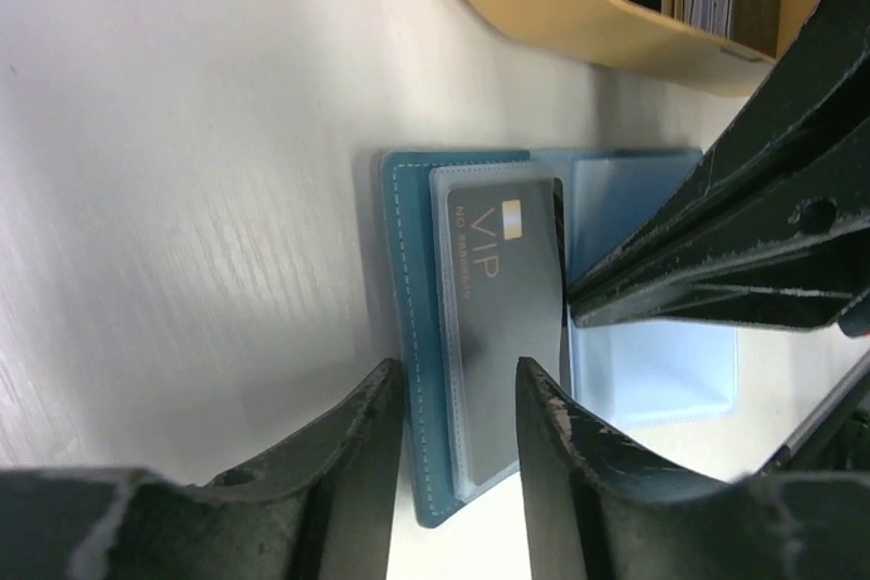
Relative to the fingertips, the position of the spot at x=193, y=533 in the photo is lower.
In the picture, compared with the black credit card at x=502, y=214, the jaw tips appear lower.
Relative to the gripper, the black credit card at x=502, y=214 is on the right.
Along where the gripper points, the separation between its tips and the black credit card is 39 mm.
